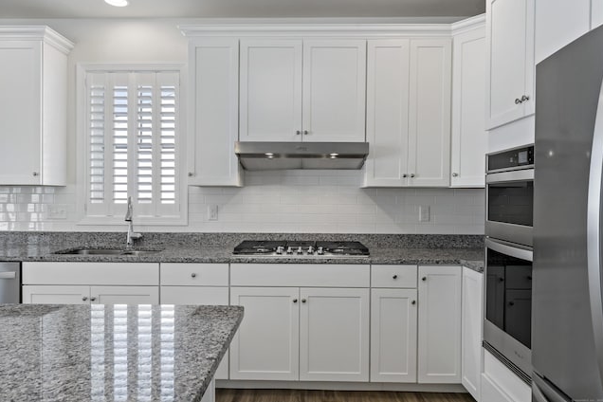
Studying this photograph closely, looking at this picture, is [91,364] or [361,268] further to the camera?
[361,268]

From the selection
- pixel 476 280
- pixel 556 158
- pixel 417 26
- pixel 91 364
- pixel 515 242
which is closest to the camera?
pixel 91 364

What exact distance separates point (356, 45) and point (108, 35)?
6.39 ft

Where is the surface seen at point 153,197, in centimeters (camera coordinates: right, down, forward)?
(-116, -3, 342)

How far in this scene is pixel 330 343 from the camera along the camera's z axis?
278 cm

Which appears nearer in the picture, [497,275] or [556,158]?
[556,158]

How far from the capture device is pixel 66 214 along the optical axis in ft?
11.3

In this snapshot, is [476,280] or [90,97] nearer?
[476,280]

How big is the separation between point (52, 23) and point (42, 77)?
65 centimetres

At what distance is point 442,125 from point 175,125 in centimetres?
198

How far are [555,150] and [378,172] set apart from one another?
182 centimetres

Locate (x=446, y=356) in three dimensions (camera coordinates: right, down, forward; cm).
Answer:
(91, 98, 277)

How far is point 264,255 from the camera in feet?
9.21

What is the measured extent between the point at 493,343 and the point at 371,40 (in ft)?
6.75

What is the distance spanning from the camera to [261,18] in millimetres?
3400

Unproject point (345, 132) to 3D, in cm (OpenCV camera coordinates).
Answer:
(30, -47, 301)

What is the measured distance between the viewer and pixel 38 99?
309cm

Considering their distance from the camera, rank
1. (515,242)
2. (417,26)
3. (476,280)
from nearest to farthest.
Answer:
(515,242)
(476,280)
(417,26)

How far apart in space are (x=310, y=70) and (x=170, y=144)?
1245mm

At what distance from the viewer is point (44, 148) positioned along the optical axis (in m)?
3.12

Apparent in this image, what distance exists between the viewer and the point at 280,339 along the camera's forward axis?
2783 mm

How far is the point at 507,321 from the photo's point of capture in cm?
184

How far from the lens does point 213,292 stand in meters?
2.78
